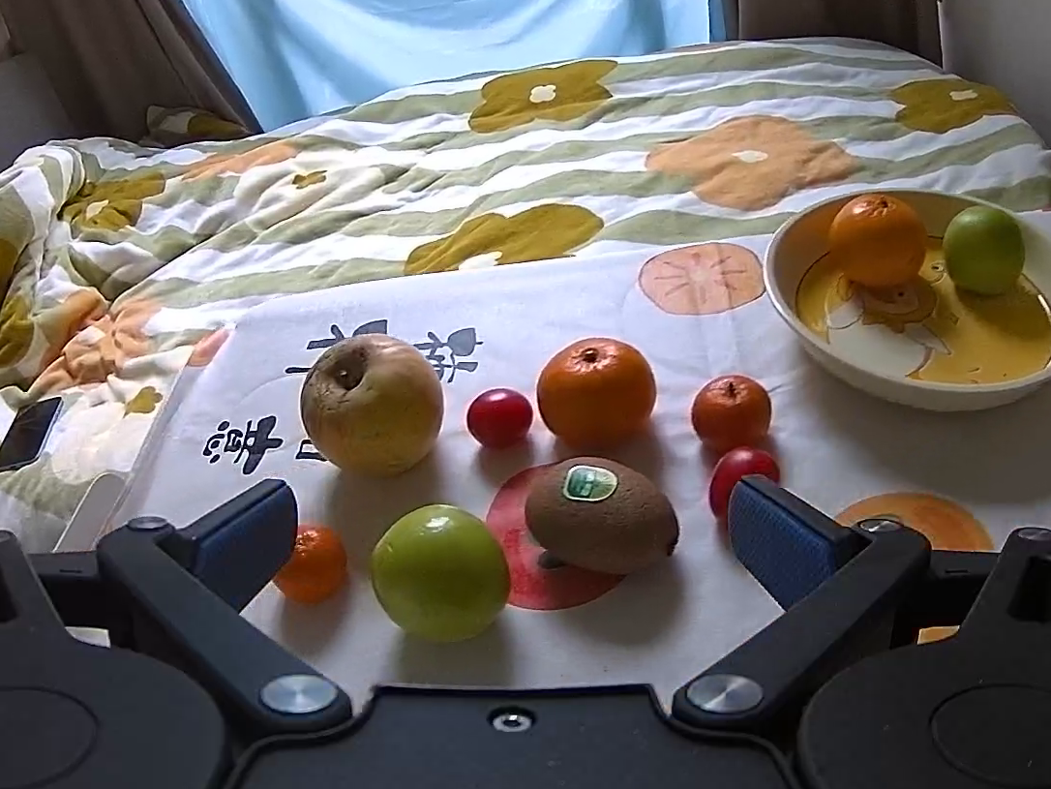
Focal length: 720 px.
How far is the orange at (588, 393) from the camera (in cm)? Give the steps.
Real size ≈ 5.7 cm
Edges: (537, 393), (655, 393)
Size in the image = 655 - 537 = 118 px
Distance from the camera = focal length · real size / size in the image = 720 · 5.7 / 118 = 34.8 cm
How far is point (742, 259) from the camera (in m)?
0.458
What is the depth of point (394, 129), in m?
1.316
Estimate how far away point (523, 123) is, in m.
1.218
